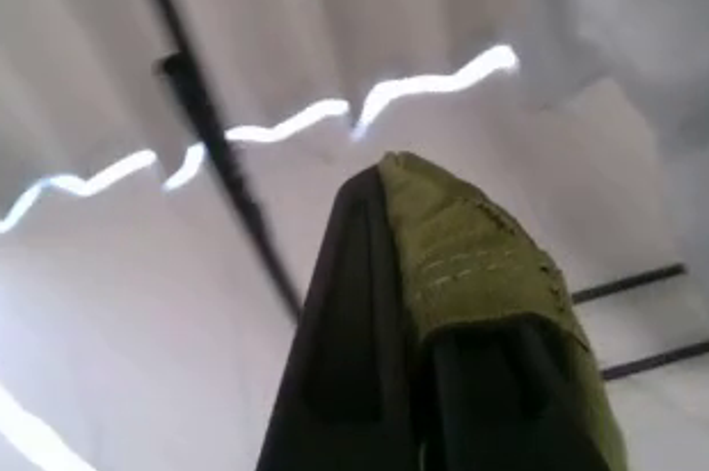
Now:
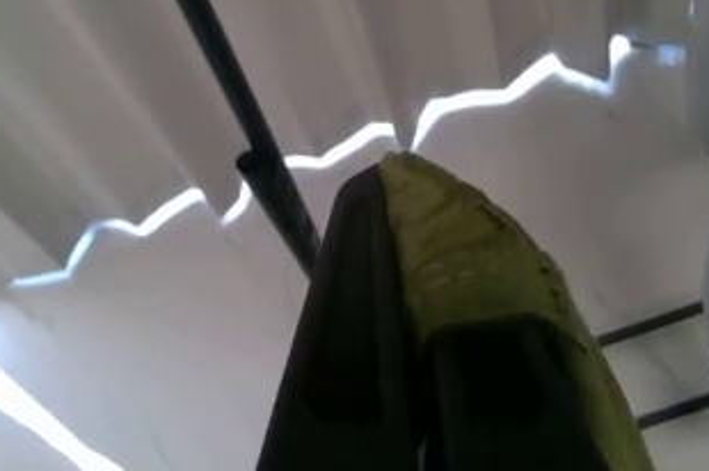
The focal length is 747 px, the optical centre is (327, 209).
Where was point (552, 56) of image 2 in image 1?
[501, 47]
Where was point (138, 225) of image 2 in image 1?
[85, 183]
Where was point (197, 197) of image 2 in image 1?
[147, 161]
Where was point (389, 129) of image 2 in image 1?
[341, 108]
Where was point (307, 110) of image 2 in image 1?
[261, 84]
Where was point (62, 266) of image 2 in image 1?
[3, 218]
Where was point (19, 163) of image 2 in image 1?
out of view
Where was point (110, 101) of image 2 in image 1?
[65, 54]
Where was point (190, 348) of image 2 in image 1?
[126, 305]
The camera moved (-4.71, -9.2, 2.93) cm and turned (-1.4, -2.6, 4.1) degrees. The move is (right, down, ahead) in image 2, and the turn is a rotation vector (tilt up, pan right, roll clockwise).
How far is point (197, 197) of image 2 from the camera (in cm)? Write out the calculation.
Match in image 1: (147, 161)
Lens distortion: small
Without the rotation = (147, 161) rotated by (1.4, 2.6, -4.1) degrees = (179, 155)
Parallax in y = 155 - 197 = -42 px
Pixels from centre = 155 - 209 = -54 px
Depth = (focal length * move down - pixels from centre * move ahead) / parallax = (747 * (-9.2) - (-54) * 2.93) / (-42) = (-6872.4 - (-158.22)) / (-42) = -6714.18 / (-42) = 159.9 cm
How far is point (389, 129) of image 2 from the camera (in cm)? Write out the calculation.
Match in image 1: (341, 108)
Lens distortion: small
Without the rotation = (341, 108) rotated by (1.4, 2.6, -4.1) degrees = (367, 87)
Parallax in y = 87 - 129 = -42 px
Pixels from centre = 87 - 209 = -122 px
Depth = (focal length * move down - pixels from centre * move ahead) / parallax = (747 * (-9.2) - (-122) * 2.93) / (-42) = (-6872.4 - (-357.46)) / (-42) = -6514.94 / (-42) = 155.1 cm
